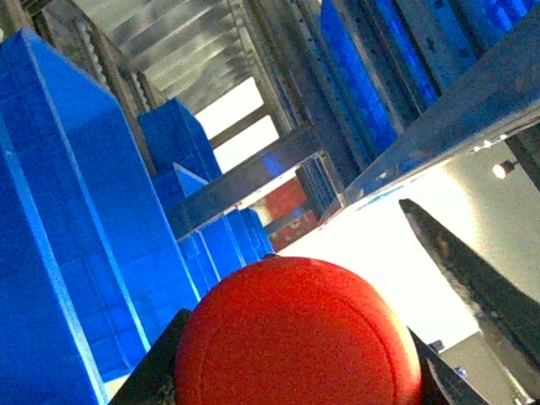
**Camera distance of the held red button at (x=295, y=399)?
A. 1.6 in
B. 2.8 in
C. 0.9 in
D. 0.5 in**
B

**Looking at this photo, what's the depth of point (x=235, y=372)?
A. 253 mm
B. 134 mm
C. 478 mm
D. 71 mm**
D

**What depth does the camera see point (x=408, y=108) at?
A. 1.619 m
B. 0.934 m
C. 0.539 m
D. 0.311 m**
C

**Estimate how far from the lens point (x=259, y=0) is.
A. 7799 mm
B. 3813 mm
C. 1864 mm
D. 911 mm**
D

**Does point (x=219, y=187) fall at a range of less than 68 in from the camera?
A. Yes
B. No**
A

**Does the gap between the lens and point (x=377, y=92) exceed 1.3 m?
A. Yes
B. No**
B

